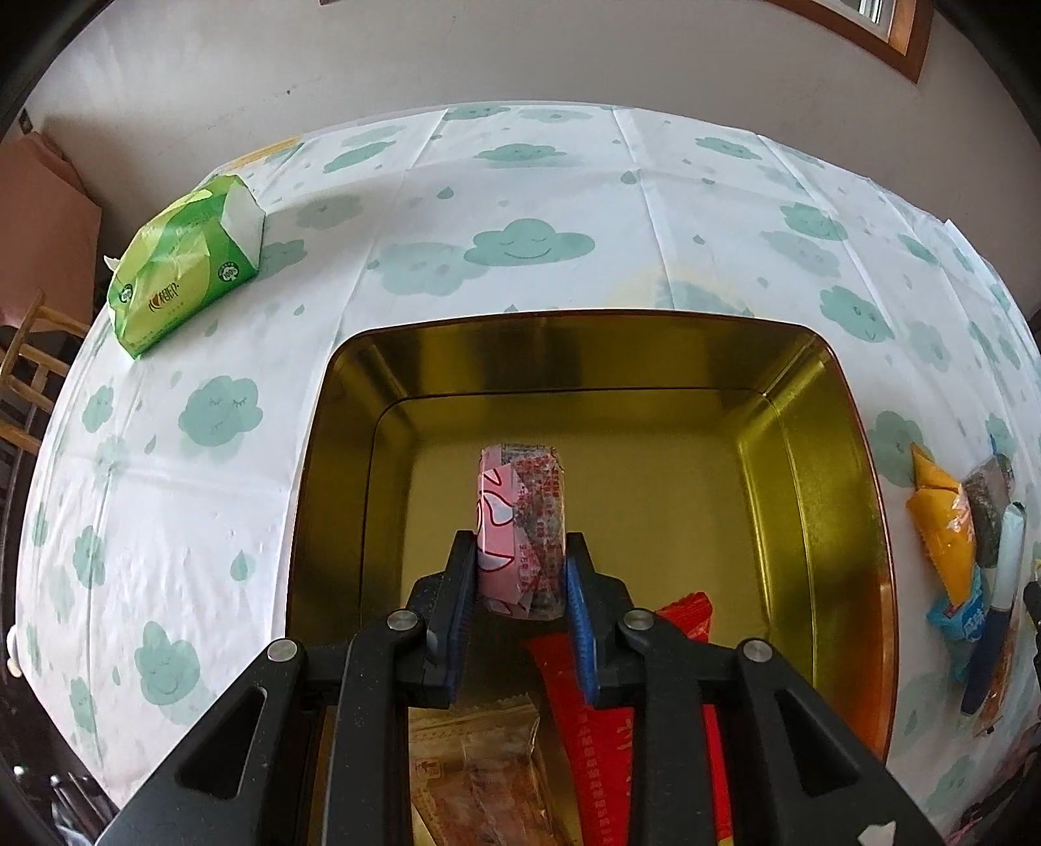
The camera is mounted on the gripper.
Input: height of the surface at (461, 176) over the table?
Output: approx. 0 mm
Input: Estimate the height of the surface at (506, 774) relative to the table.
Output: approx. 18 mm
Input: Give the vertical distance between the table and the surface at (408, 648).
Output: approx. 62 mm
